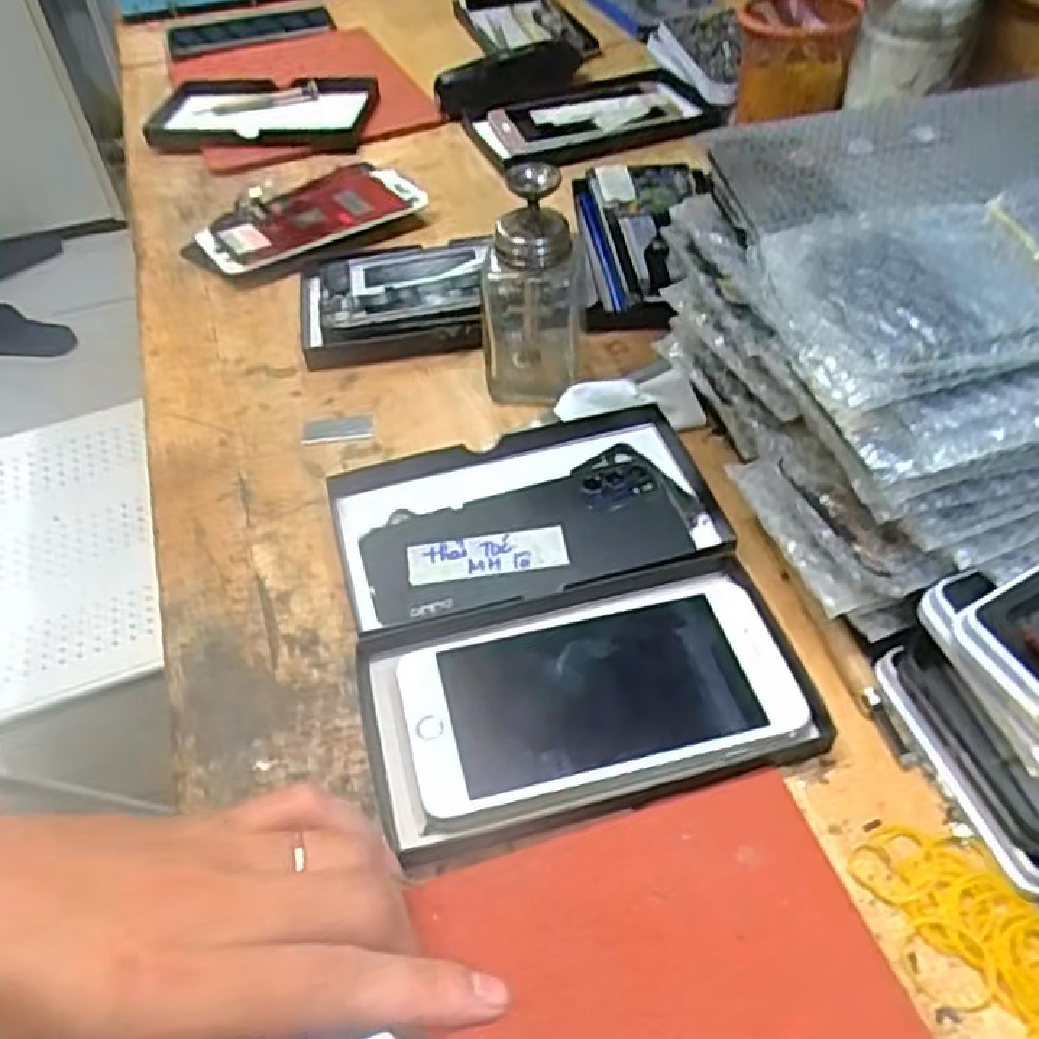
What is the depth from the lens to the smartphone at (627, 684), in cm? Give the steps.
Opposite edges: (408, 744), (777, 648)
Real size across the line of sight ~ 15.6 cm
Size in pixels = sqrt((777 - 408)**2 + (744 - 648)**2) = 381 px
Focal length ~ 890 px
Distance = focal length * real size / size in pixels = 890 * 15.6 / 381 = 36.4 cm
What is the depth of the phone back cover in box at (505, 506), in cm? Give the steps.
Opposite edges: (340, 560), (705, 479)
Real size across the line of sight ~ 18.5 cm
Size in pixels = sqrt((705 - 340)**2 + (560 - 479)**2) = 374 px
Distance = focal length * real size / size in pixels = 890 * 18.5 / 374 = 44.0 cm
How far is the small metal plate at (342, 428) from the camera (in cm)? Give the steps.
Opposite edges: (302, 432), (374, 427)
Real size across the line of sight ~ 4.0 cm
Size in pixels = sqrt((374 - 302)**2 + (432 - 427)**2) = 72 px
Distance = focal length * real size / size in pixels = 890 * 4.0 / 72 = 49.4 cm
